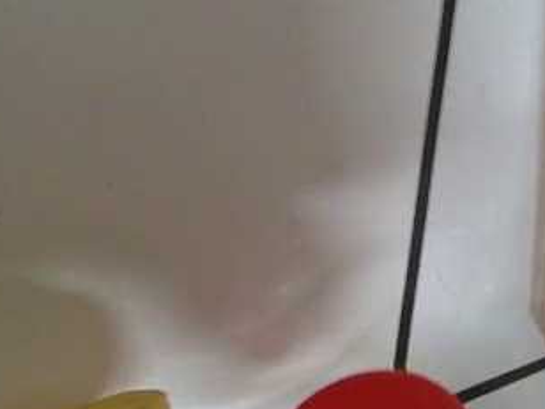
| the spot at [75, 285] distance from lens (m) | 0.098 |
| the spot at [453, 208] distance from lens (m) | 0.139 |
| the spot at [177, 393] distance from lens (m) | 0.112 |
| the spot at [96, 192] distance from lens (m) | 0.096 |
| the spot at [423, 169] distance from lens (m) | 0.131 |
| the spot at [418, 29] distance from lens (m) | 0.121 |
